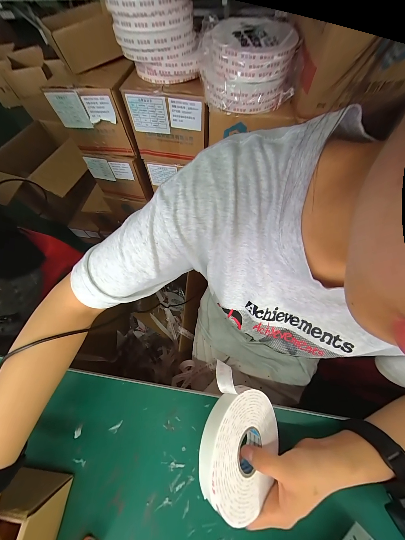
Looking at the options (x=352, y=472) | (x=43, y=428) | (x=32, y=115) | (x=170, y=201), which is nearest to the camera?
(x=170, y=201)

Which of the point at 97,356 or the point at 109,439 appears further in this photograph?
the point at 97,356

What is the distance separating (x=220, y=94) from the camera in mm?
380

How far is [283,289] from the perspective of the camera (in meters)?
0.243

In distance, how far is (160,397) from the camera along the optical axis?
0.284 meters

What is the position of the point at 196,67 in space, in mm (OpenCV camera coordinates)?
(-13, -445, 411)

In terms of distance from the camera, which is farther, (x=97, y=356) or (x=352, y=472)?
(x=97, y=356)

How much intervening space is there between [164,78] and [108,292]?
1.621 feet

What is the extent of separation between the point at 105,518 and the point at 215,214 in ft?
1.275

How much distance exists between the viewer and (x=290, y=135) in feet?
0.518

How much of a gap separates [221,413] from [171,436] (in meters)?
0.124

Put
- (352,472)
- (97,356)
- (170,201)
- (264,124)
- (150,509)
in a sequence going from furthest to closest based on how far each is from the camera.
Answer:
(97,356)
(264,124)
(150,509)
(352,472)
(170,201)

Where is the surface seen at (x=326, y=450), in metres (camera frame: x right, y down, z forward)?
(0.141, 0.205, 0.211)

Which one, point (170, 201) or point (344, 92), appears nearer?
point (170, 201)

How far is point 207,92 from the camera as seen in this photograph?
0.390 m

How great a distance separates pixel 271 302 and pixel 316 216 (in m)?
0.132

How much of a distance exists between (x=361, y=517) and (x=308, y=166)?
40.7 centimetres

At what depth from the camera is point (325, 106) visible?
1.141 feet

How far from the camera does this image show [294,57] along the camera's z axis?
13.80 inches

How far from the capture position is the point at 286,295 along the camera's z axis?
0.243m

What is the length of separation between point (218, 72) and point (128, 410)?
2.036ft

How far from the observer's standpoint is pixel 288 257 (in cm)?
20.0

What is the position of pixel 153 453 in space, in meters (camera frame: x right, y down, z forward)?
(-0.068, 0.253, 0.258)
